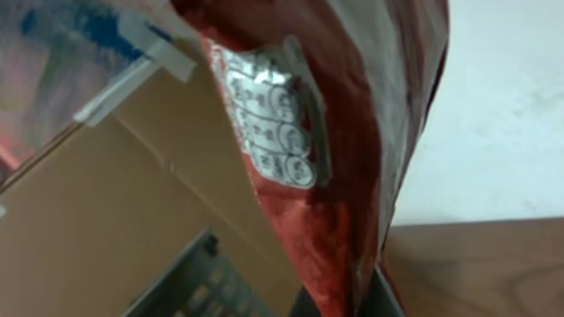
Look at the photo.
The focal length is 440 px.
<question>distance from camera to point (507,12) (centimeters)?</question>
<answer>Around 34.9 centimeters.</answer>
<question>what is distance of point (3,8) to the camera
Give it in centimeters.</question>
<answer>It's roughly 92.3 centimeters from the lens.</answer>
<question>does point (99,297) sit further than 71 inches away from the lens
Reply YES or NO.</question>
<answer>NO</answer>
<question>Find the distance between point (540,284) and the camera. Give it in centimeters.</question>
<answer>43.1 centimeters from the camera.</answer>
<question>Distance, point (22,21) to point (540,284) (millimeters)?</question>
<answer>Best guess: 1005 millimeters.</answer>
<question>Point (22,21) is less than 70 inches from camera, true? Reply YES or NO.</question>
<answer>YES</answer>
